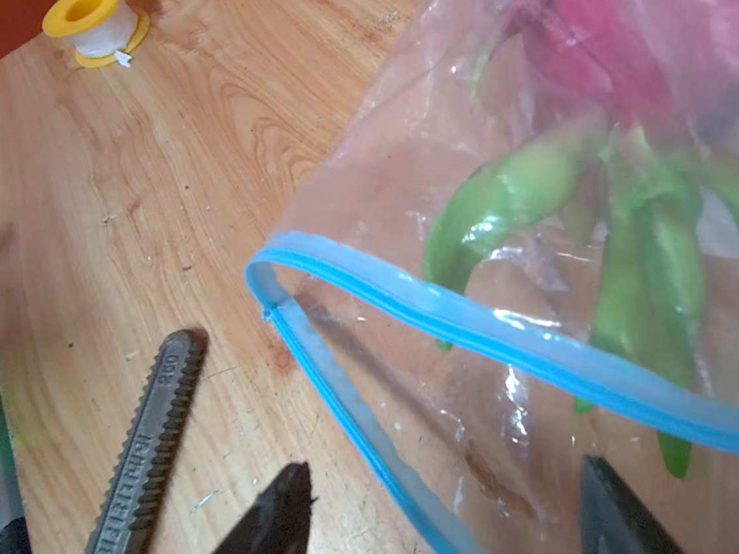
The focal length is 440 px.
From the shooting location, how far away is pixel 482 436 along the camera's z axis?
16.4cm

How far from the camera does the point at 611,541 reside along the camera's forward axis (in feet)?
0.268

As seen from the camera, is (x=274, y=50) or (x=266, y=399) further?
(x=274, y=50)

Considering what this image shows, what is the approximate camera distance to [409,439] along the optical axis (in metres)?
0.173

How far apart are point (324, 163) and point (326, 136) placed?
0.67 inches

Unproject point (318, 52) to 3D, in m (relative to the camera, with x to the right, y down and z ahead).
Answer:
(-0.030, -0.132, 0.275)

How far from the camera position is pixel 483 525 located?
154mm

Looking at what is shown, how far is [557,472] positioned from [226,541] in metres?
0.115

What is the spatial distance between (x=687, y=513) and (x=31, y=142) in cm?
40.6

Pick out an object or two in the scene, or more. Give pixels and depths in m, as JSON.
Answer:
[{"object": "yellow tape roll", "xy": [96, 23], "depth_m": 0.320}]

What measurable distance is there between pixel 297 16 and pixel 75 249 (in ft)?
0.610

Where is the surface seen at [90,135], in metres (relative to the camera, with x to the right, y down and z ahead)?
(-0.174, -0.087, 0.312)

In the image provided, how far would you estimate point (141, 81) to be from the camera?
319 millimetres

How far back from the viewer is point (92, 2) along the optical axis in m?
0.339

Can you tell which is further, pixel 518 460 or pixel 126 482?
pixel 126 482

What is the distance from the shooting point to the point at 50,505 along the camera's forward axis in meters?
0.217

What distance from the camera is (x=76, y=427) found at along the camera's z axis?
0.746 feet

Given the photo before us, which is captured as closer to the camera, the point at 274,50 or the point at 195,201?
the point at 195,201
